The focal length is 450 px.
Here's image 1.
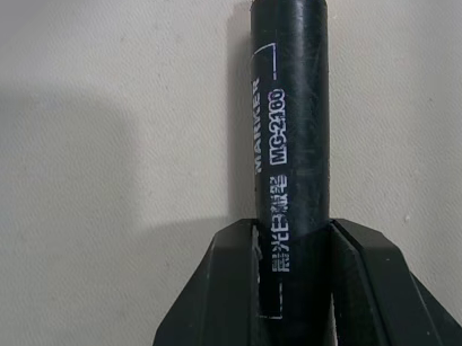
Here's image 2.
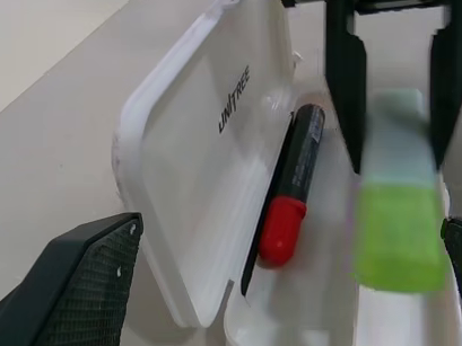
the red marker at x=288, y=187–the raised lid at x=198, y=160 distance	2.4 inches
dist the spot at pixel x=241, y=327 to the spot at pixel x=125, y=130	3.8 inches
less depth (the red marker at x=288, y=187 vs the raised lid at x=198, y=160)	the raised lid
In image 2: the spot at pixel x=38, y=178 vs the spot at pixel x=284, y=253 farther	the spot at pixel x=38, y=178
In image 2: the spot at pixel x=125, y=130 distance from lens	4.4 inches
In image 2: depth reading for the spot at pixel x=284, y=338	6.5 inches
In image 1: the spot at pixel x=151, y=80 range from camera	4.6 inches
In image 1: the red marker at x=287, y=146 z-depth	3.6 inches
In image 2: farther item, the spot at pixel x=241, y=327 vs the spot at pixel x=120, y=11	the spot at pixel x=120, y=11
